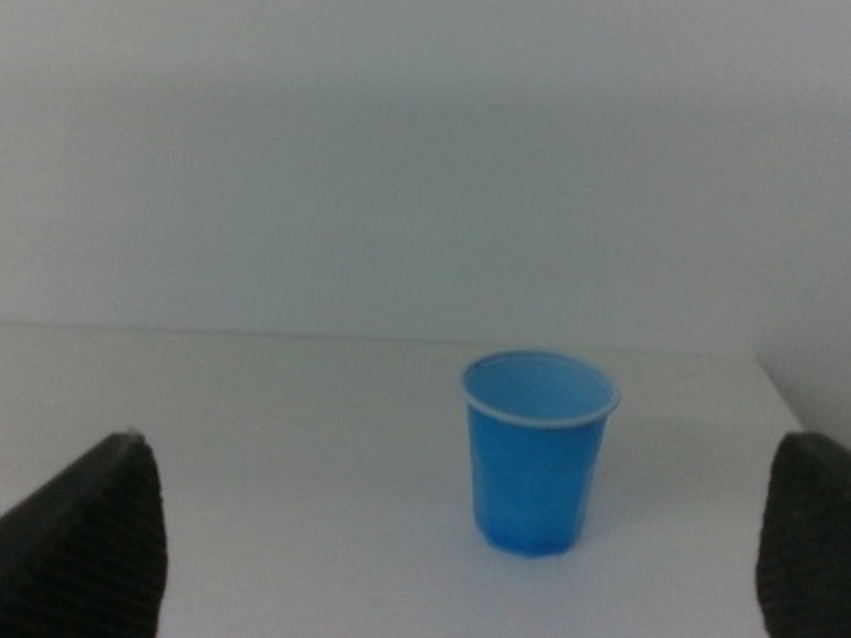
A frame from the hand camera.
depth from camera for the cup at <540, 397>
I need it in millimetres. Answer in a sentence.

From the viewpoint of this photo, the cup at <540, 397> is 465 mm away.

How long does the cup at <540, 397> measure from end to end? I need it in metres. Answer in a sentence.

Lengthwise, the cup at <540, 397> comes in at around 0.092 m.

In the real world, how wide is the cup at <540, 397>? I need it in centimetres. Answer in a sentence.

The width across the cup at <540, 397> works out to 5.7 cm.

